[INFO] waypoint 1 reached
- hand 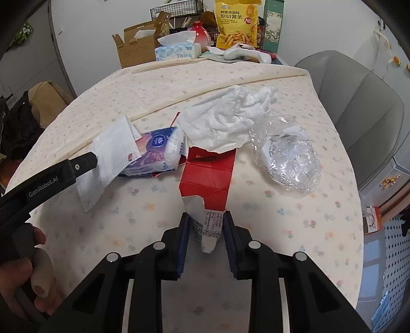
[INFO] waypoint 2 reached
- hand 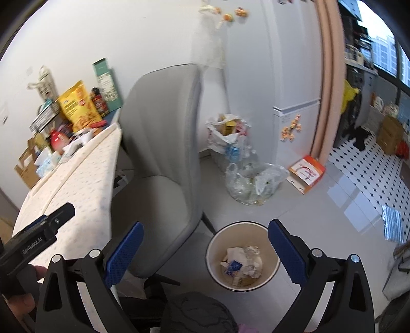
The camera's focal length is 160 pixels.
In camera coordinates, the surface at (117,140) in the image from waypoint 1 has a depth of 0.153 m.
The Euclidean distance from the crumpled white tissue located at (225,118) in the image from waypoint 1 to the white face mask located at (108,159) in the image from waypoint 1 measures 0.128 m.
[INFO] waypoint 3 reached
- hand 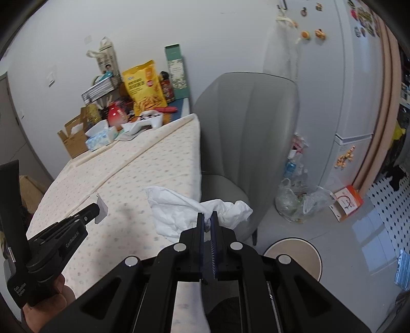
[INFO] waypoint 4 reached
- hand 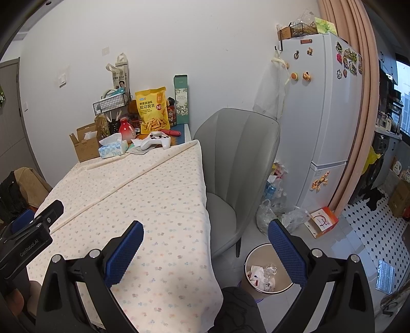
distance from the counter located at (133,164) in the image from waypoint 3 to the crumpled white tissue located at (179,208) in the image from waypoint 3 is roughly 0.344 m
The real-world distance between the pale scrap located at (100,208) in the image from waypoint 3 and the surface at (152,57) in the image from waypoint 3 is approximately 0.970 m.
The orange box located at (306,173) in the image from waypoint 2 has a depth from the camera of 0.959 m.
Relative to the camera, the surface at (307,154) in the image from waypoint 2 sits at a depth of 1.066 m.
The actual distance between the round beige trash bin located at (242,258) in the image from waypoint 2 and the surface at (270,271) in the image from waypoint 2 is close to 0.187 m.
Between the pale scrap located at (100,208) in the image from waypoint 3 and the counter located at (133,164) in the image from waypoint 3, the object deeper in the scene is the counter.
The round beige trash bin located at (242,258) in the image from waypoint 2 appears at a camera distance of 0.619 m.
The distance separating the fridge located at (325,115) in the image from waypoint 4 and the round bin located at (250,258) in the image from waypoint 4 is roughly 0.869 m.
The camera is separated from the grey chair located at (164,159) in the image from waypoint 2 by 0.655 m.
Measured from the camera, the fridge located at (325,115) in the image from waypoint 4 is 0.654 m away.
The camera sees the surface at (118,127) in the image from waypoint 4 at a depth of 0.919 m.
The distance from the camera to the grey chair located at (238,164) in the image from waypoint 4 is 0.711 m.
